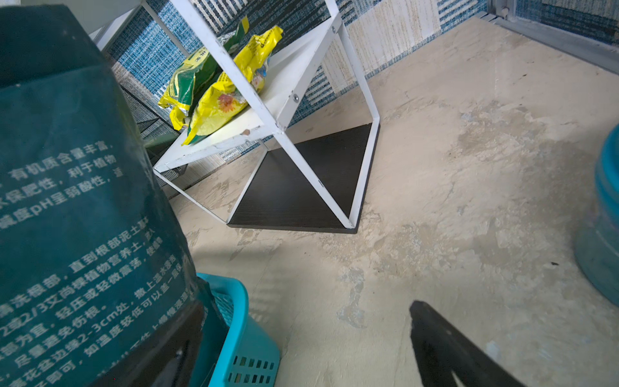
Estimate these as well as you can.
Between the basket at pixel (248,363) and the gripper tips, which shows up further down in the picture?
the basket at pixel (248,363)

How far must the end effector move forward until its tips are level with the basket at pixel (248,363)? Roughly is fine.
0.04 m

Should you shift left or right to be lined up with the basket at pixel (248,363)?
left

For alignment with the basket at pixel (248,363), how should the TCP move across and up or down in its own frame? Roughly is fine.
0.05 m to the left, then 0.12 m down

